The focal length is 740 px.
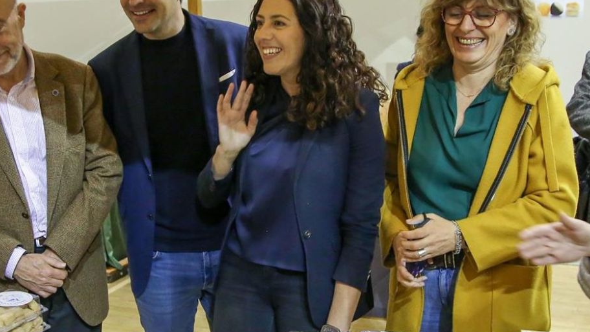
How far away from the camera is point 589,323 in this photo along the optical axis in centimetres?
409

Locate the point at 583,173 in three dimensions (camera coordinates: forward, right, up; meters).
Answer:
(3.98, 1.51, -0.04)

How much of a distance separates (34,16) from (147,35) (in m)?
5.07

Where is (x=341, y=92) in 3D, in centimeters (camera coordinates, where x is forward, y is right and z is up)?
(192, 12, 19)

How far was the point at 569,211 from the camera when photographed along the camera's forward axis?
199 centimetres

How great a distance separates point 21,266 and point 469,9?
140 centimetres

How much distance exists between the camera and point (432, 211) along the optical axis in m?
2.04

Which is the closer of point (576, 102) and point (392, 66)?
point (576, 102)

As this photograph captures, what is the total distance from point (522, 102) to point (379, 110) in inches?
14.6

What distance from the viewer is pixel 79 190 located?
2.14 meters

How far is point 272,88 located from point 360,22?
12.6ft

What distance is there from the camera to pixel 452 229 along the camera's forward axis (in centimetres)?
194

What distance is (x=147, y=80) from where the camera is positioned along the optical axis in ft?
7.48

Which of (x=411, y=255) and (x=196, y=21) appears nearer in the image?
(x=411, y=255)

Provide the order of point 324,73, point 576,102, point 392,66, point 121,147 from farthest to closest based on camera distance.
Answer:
point 392,66, point 576,102, point 121,147, point 324,73

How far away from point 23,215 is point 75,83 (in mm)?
422

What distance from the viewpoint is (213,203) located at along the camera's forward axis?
2.14m

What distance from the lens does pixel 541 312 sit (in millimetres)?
2046

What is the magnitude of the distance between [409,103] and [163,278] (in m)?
0.93

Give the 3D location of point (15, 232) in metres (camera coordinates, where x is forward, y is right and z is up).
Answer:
(2.04, -0.79, -0.19)

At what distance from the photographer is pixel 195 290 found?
7.66 ft

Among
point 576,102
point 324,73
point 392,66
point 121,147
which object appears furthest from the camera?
point 392,66

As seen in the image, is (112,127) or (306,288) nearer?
(306,288)
